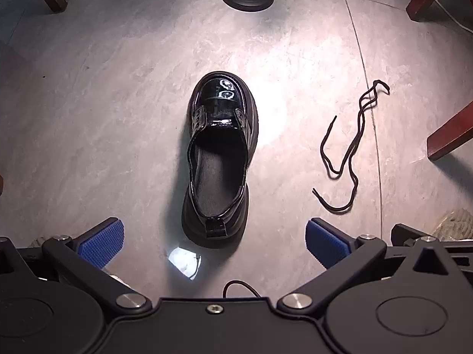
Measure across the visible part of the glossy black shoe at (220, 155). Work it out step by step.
Real span ≈ 24.3 cm
Edge pixels: (215, 247), (226, 72)
Span in pixels = √((226 − 215)² + (247 − 72)²) = 175 px
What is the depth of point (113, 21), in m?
0.504
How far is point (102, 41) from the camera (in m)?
0.489
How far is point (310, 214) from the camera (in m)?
0.392
